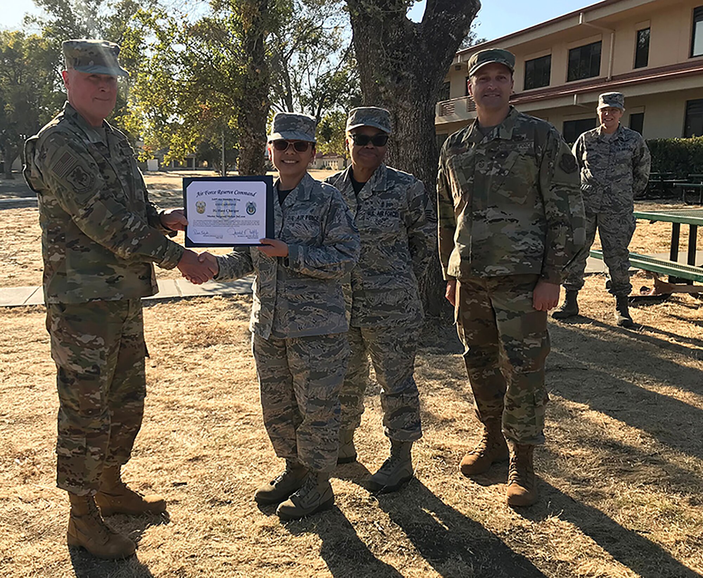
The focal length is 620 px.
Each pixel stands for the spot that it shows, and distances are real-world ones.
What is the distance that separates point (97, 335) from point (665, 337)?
17.3 ft

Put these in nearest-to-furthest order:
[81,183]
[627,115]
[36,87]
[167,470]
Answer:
[81,183]
[167,470]
[627,115]
[36,87]

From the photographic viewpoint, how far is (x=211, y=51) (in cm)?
1346

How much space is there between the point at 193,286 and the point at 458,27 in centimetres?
465

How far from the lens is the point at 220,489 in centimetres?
326

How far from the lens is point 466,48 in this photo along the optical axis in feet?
87.1

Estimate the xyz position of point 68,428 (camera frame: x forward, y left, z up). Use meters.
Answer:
(2.64, 1.20, -0.59)

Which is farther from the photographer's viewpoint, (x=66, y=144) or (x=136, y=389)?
(x=136, y=389)

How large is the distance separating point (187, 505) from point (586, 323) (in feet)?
15.6

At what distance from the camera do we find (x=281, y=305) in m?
2.76

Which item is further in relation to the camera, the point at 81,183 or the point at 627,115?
the point at 627,115

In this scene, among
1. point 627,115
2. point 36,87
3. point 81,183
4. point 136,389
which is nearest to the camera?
point 81,183

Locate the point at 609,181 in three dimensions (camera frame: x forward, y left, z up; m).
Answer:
(6.20, -2.58, 1.08)

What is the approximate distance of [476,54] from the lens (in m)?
3.13

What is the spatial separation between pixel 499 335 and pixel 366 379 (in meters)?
0.77

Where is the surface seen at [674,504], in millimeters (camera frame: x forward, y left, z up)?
(3051, -1586, -1061)

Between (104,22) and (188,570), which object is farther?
(104,22)

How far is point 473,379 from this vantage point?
3.39 m

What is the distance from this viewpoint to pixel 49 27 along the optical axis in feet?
125

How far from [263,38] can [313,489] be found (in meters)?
12.3

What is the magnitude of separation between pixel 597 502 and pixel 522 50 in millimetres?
26926

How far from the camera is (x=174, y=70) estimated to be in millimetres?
13453

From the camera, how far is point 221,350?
5.72 m
